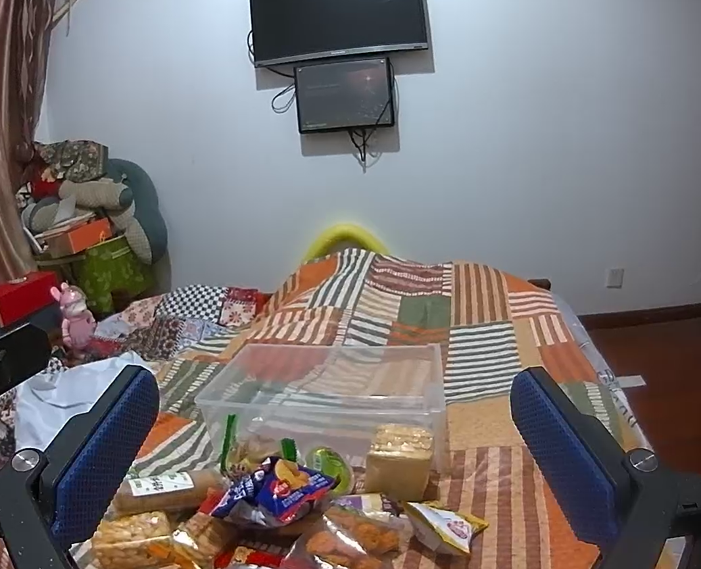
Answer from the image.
For this image, determine the depth of the small yellow sachet at (445,526). Measure in feet. Leave out the unit.
=> 0.9
Need to know if the point at (261,140) is further from the camera than the point at (10,430). (yes/no)
=> yes
What's the range from the camera to the point at (161,8)? Measure in feet. Leave out the unit.
=> 5.1
The point at (503,11) is it farther from camera than the point at (663,421)? (yes/no)
=> yes
Camera distance of the point at (628,254)? Measure in feet. Leave out the unit.
=> 5.4
How far does the camera sit from the point at (390,235)? Measure in feet. Leave out the unit.
=> 5.9
What's the spatial distance between the small yellow sachet at (445,526) and the point at (161,8)? Measure in feet. Leave out the unit.
=> 7.3
I'd like to know the distance between the point at (503,11) and the point at (261,140). Measure in feet. Leave out the unit.
=> 3.9
